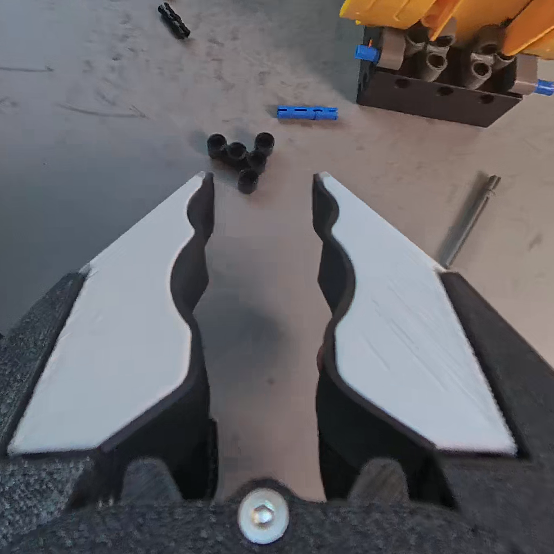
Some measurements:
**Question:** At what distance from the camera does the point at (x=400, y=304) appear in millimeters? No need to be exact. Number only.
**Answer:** 88

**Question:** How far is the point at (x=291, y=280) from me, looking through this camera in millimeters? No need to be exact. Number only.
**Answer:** 169

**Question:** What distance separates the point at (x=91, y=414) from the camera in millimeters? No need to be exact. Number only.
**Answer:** 69

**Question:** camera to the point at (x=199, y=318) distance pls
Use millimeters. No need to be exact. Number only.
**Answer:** 164

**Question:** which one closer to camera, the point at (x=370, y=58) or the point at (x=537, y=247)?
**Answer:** point at (x=370, y=58)

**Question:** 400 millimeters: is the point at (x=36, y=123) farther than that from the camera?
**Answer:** No.

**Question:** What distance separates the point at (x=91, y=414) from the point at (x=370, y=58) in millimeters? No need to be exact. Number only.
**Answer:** 140

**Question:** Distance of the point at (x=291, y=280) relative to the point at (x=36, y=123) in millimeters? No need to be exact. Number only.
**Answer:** 114

